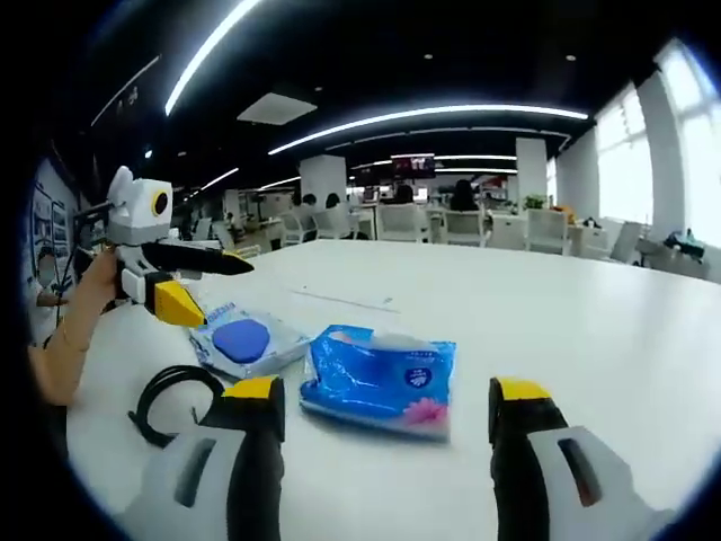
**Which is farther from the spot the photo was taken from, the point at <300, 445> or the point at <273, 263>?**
point at <273, 263>

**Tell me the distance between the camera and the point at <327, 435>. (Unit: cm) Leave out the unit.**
16.4

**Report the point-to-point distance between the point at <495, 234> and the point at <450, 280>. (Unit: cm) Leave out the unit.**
285.4

